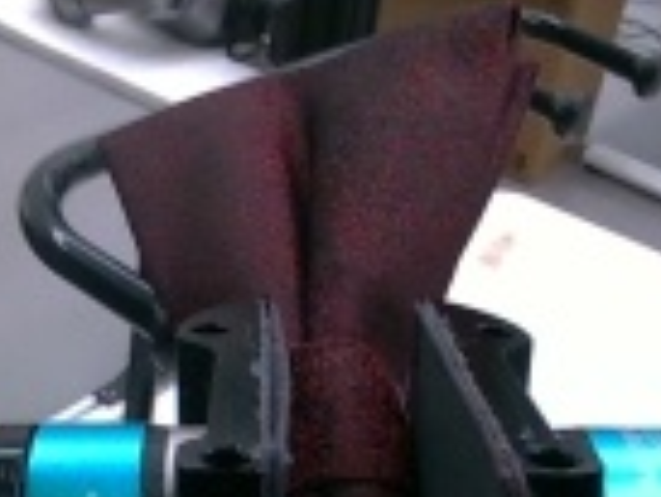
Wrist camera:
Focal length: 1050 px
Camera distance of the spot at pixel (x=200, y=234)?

127 millimeters

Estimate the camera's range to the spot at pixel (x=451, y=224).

116 millimeters

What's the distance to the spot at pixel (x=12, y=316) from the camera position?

1510 millimeters

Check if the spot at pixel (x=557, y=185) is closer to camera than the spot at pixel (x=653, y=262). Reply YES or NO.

NO

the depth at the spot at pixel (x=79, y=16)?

2374 millimeters

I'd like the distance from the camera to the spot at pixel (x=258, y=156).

123 millimeters

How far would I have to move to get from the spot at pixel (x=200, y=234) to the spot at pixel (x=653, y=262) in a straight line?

528 millimeters

